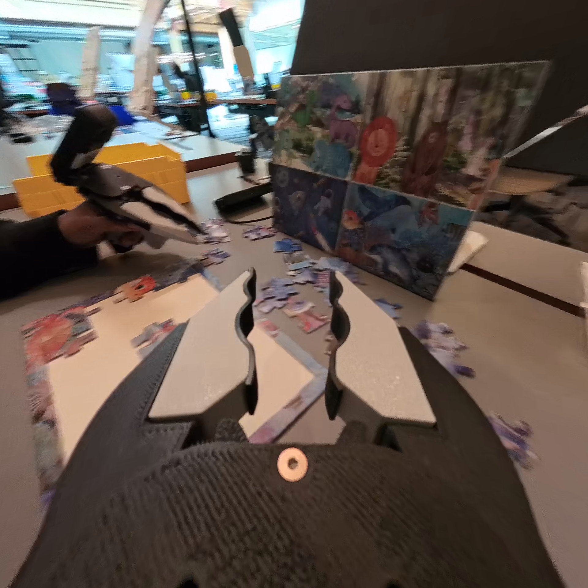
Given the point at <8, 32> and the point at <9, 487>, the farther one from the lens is the point at <8, 32>.
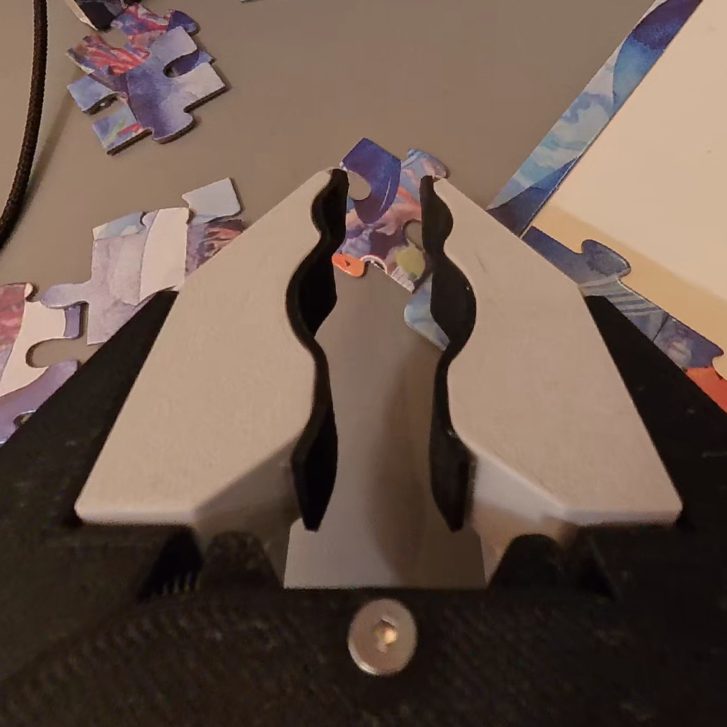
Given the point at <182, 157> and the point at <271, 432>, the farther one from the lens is the point at <182, 157>.
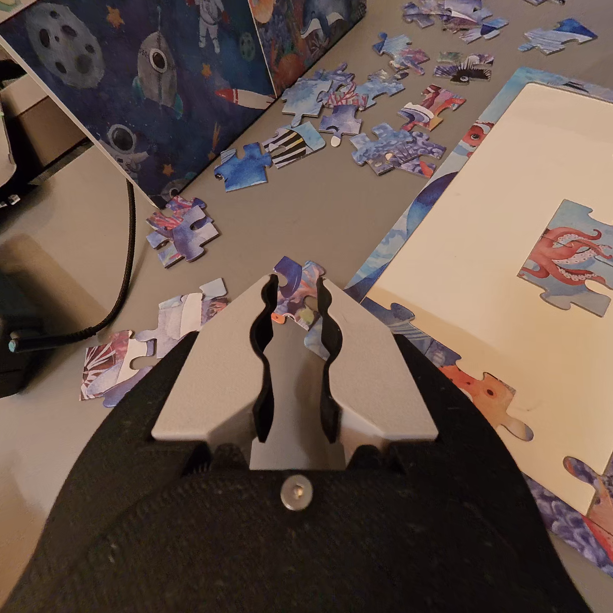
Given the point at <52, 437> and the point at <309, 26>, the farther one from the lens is the point at <309, 26>.
